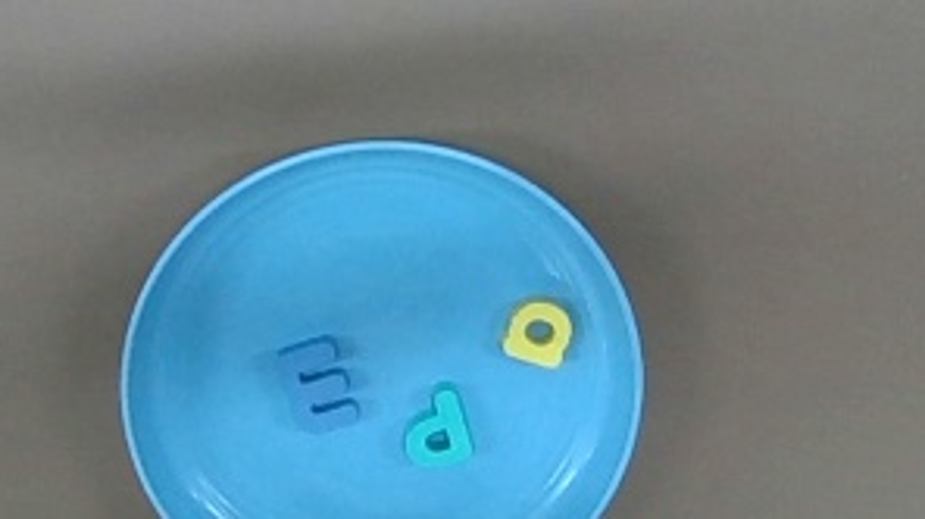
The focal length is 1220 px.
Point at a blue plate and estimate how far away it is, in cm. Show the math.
Location: (379, 389)
Opposite edges: (123, 384), (642, 384)
Apparent size = 642 - 123 = 519 px
Actual size ≈ 19.7 cm
Depth = focal length * actual size / apparent size = 1220 * 19.7 / 519 = 46.3 cm
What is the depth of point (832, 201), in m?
0.477
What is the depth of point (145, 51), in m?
0.456
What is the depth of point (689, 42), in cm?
46.3
